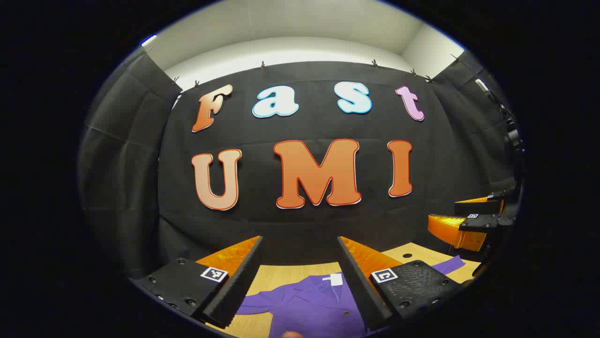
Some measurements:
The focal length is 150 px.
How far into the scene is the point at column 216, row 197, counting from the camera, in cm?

66.2 cm

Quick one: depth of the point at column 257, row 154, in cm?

66.5 cm

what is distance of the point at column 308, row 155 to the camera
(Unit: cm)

63.7 cm

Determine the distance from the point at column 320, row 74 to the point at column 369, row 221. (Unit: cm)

94.4 cm

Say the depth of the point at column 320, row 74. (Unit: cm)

69.1 cm

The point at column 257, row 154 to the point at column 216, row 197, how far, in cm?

32.6 cm

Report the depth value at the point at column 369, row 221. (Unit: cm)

63.7 cm

